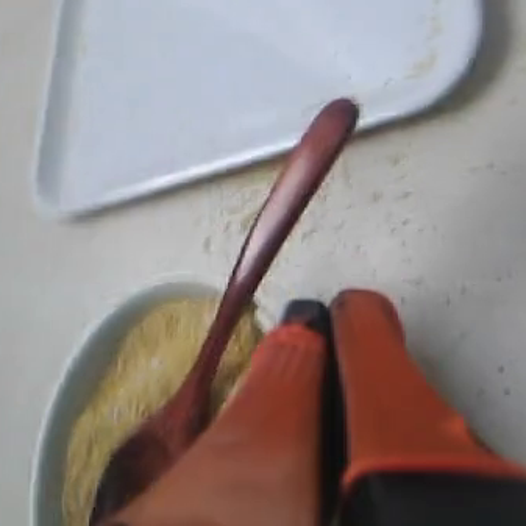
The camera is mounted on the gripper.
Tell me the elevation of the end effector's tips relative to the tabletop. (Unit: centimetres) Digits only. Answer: 14.9
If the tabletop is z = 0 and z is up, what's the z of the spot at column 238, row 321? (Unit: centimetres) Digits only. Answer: 5.5
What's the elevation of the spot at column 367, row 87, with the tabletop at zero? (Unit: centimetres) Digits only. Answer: 0.0
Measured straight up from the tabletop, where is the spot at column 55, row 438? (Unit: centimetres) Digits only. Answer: 5.1
